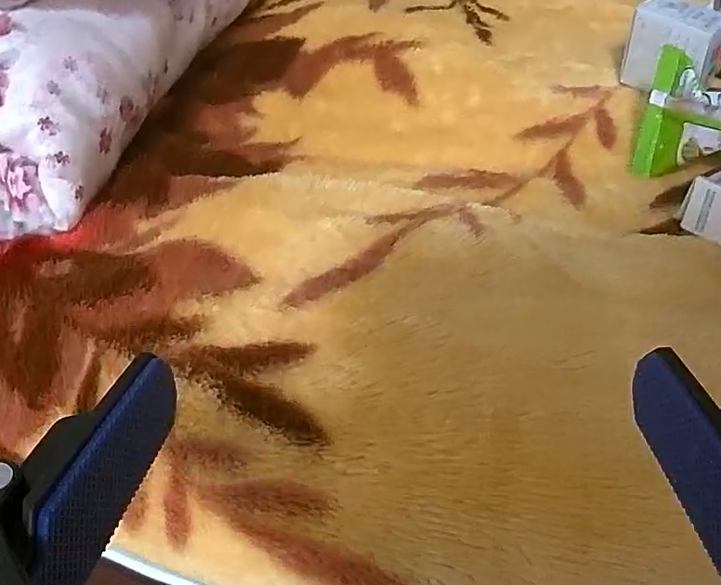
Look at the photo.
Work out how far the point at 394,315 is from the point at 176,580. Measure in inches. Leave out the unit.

5.2

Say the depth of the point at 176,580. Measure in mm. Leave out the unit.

181

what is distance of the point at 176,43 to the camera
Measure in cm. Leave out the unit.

32.8

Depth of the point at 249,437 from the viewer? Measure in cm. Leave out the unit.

18.5

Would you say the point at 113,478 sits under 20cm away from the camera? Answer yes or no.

yes

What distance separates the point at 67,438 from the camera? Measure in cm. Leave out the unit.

8.3

